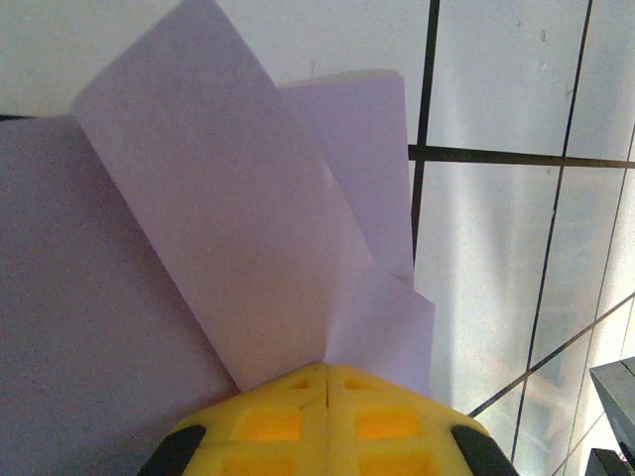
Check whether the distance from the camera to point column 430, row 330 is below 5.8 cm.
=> no
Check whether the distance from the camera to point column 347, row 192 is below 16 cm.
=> yes
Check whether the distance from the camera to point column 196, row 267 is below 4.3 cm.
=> no
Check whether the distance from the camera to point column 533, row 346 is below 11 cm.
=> no
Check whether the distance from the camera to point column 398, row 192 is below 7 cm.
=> no
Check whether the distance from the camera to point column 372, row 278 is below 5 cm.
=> no
